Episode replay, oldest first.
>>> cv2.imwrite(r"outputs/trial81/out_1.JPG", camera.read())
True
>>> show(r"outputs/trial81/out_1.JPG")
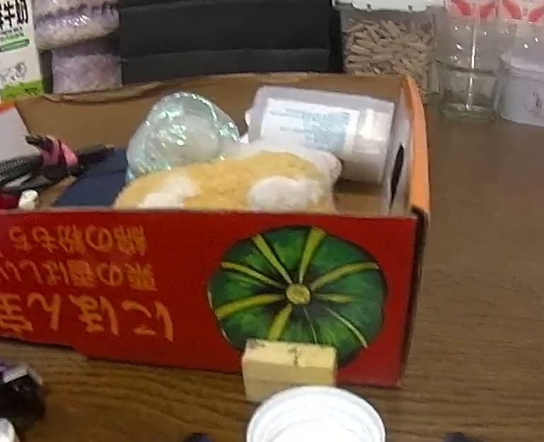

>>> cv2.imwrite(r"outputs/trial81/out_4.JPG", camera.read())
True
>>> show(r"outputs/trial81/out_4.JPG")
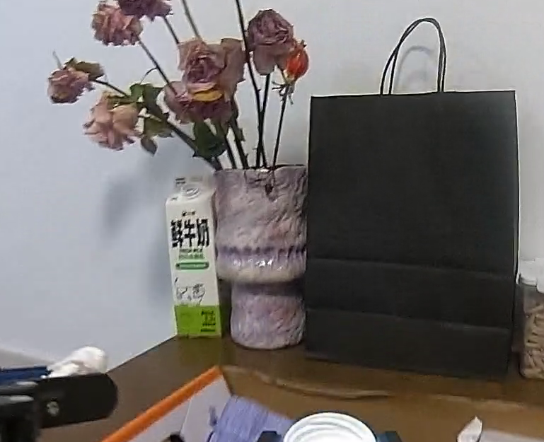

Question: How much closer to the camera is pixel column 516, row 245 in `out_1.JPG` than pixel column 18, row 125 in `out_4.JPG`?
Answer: 79.6 cm

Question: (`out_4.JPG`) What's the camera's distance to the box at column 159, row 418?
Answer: 37.4 cm

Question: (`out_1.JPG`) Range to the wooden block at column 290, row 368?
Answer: 17.1 cm

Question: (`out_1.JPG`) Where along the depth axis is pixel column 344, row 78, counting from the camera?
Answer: 35.6 cm

